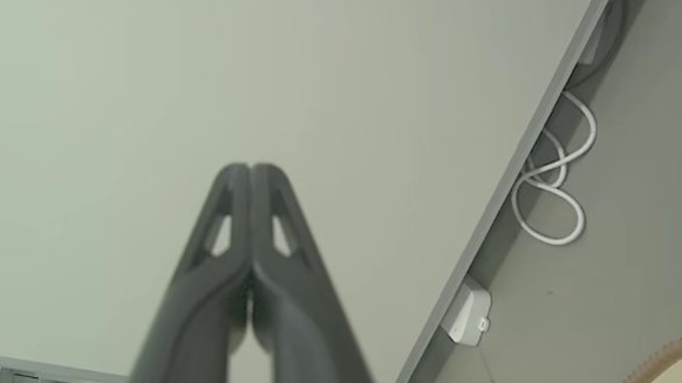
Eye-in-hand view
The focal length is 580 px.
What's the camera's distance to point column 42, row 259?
approx. 31 inches
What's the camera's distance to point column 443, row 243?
approx. 35 inches
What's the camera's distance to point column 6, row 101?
approx. 26 inches
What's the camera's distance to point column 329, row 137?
approx. 30 inches
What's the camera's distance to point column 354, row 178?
approx. 31 inches
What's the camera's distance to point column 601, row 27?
approx. 31 inches
